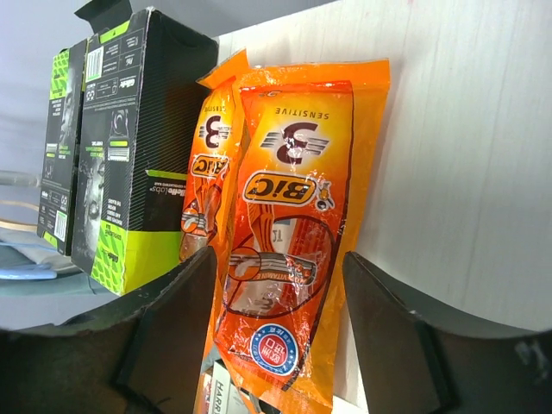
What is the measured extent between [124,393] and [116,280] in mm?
169

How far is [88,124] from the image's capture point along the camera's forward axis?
258mm

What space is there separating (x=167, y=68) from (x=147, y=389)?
19.5 centimetres

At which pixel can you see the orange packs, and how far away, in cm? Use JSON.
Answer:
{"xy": [289, 224], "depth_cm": 15.4}

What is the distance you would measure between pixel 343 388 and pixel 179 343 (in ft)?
0.33

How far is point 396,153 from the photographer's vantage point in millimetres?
150

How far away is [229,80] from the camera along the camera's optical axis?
0.610ft

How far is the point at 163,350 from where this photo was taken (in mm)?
81

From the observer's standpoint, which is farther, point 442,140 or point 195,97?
point 195,97

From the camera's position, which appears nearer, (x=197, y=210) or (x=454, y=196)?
(x=454, y=196)

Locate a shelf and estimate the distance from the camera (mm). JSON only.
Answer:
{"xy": [466, 129], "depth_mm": 132}

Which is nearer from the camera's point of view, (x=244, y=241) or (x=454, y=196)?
(x=454, y=196)

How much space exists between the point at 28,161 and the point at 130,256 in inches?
27.45

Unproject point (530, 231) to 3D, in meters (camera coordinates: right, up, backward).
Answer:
(0.088, -0.007, -0.117)

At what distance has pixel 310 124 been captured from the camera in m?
0.15

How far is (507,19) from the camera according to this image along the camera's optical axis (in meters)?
0.12

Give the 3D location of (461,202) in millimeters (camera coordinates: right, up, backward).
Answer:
(72, 3, -132)

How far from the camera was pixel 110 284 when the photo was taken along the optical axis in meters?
0.22

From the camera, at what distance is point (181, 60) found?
21.8 centimetres
